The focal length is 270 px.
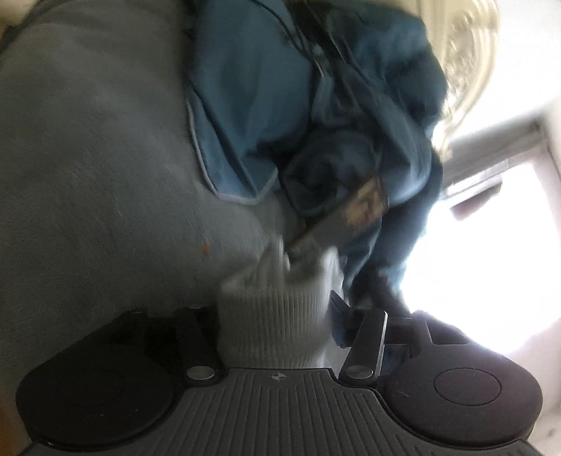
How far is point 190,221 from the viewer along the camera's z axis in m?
0.146

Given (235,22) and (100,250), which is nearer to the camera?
(100,250)

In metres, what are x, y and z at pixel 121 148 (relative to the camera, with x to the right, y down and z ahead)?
(-0.079, -0.040, 0.113)

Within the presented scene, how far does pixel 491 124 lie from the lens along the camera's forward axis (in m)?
1.433

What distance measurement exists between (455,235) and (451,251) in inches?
6.45

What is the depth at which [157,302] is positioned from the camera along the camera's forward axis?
4.32 inches

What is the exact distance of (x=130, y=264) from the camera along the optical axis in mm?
102

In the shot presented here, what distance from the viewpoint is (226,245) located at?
0.177 m

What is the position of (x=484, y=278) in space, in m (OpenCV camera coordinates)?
(2.068, 0.497, 2.110)

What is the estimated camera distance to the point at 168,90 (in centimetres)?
16.3

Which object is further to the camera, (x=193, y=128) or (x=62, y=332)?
(x=193, y=128)

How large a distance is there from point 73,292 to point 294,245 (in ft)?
0.825

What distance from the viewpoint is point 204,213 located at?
16.3 centimetres

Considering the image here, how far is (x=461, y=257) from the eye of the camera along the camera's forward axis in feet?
7.278

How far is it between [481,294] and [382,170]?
2.757 metres

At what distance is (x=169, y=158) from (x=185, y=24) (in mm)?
190

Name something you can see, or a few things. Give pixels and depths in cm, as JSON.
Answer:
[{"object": "ribbed cuff", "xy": [275, 319], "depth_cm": 9.6}]
